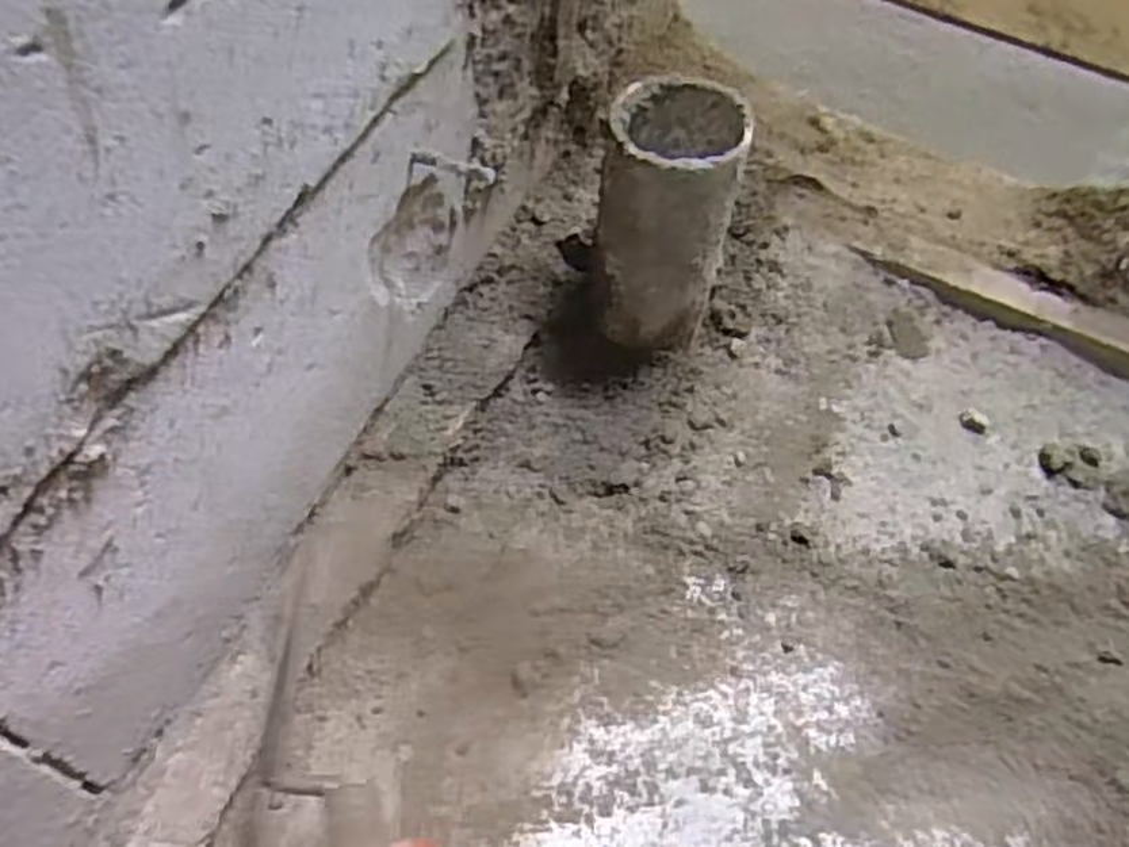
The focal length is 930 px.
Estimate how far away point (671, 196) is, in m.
0.606
